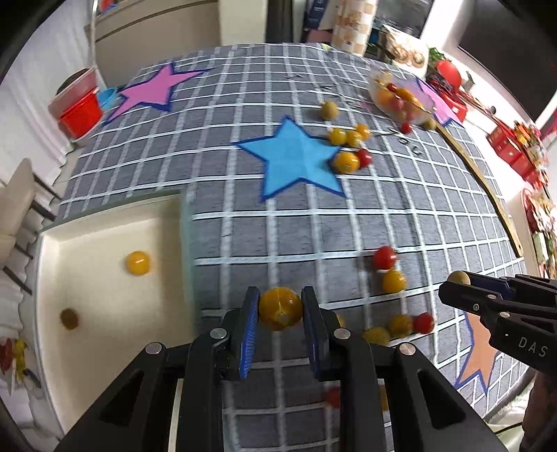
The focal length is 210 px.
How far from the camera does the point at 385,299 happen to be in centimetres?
17.1

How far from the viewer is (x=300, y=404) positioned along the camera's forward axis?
0.440ft

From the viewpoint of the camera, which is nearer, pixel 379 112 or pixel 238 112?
pixel 238 112

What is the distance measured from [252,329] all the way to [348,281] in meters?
0.111

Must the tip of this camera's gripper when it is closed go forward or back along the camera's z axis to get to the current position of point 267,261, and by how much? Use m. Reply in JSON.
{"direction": "forward", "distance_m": 0.047}

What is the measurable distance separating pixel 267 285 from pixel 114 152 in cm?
27.8

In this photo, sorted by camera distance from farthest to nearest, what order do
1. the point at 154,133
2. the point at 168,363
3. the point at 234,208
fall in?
the point at 154,133 > the point at 234,208 > the point at 168,363

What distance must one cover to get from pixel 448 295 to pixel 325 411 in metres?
0.135

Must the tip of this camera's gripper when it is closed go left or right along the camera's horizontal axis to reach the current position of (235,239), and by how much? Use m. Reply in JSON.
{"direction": "left", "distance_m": 0.038}

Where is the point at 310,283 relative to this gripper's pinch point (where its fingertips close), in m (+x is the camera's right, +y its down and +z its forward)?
(0.024, 0.003, 0.042)

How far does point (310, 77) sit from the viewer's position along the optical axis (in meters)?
0.303

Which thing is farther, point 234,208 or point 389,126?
point 389,126

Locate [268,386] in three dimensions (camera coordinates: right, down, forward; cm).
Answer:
(-0.9, 11.7, 13.9)

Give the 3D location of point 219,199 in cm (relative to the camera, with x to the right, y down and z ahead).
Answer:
(-5.8, -3.6, 19.7)

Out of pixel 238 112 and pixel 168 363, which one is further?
pixel 238 112

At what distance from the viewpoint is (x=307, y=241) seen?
18.7cm

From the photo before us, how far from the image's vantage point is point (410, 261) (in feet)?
0.609

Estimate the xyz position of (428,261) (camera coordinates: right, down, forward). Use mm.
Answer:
(156, 25, 187)

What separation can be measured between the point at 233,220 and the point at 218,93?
229 mm

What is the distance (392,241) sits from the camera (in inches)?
7.56

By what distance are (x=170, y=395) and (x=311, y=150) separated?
0.246 m

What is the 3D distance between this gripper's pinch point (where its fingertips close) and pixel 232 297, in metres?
0.053

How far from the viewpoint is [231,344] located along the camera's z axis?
75 mm

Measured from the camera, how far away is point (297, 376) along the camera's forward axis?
144mm

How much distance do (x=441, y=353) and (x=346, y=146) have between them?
26.0 centimetres

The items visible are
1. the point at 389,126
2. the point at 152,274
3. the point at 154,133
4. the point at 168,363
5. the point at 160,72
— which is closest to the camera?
the point at 168,363

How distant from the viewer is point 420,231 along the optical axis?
199 mm
